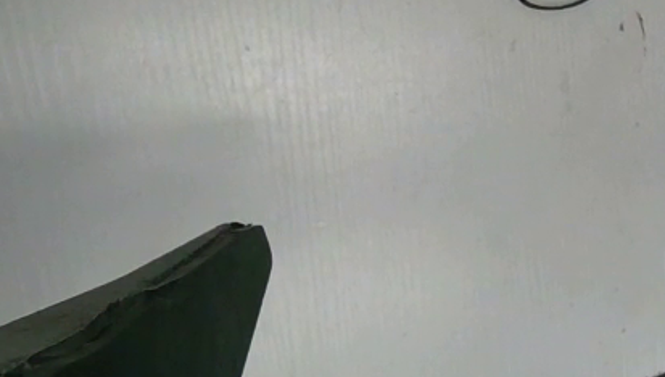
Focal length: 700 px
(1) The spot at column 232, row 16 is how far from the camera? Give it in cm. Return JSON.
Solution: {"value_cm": 32.8}
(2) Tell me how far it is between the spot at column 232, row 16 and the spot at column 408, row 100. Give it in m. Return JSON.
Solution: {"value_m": 0.089}
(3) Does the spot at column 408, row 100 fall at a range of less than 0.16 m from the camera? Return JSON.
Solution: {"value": false}
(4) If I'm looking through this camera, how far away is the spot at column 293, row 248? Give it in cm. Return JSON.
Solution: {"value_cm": 33.6}
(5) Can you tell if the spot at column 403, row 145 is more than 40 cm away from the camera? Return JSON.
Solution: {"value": false}
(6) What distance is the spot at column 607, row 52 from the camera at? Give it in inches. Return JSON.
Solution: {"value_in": 13.7}
